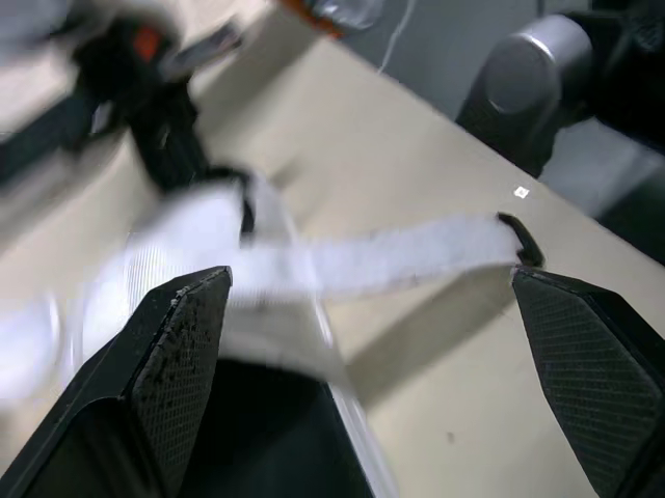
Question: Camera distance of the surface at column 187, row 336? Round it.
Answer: approximately 7 cm

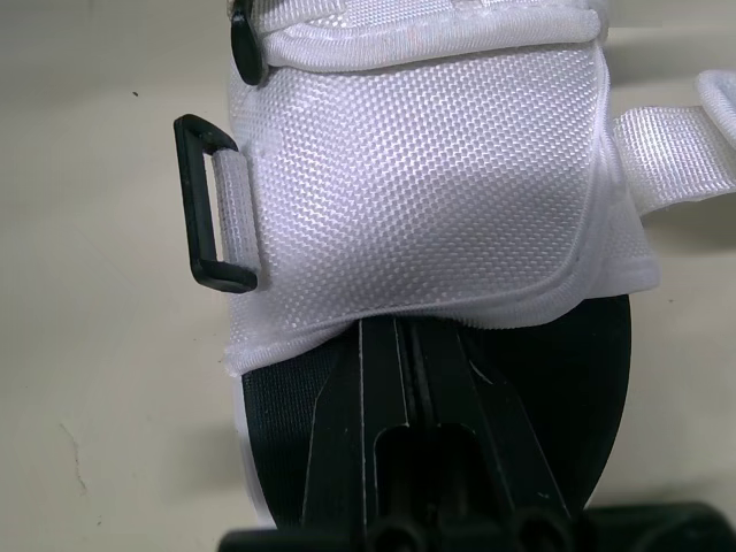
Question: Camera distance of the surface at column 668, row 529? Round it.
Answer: approximately 5 cm

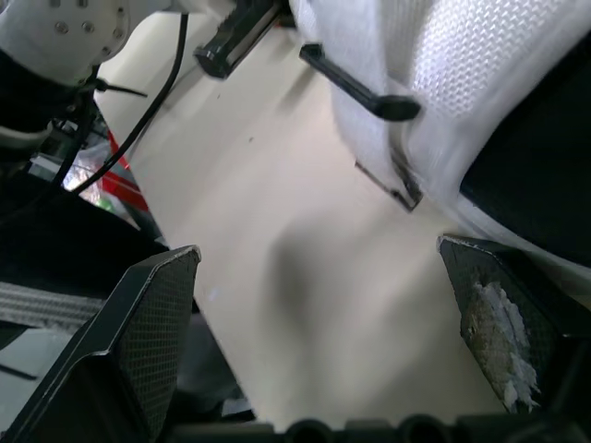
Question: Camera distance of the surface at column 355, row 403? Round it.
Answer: approximately 9 cm

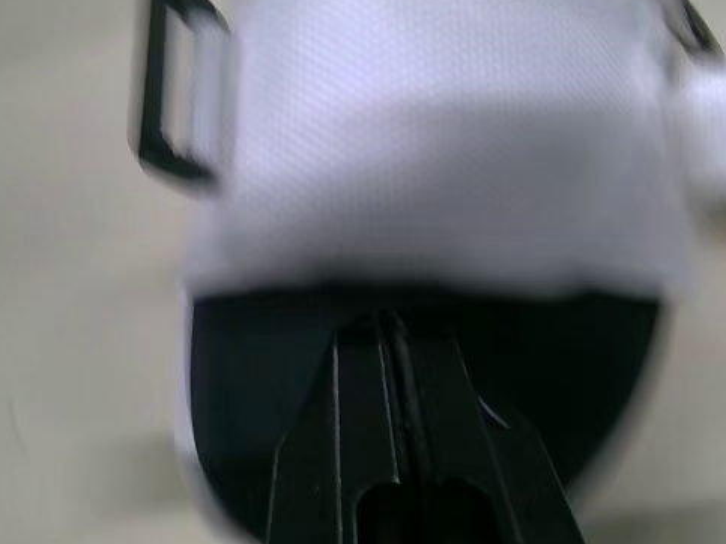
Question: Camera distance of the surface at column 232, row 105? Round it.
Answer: approximately 10 cm

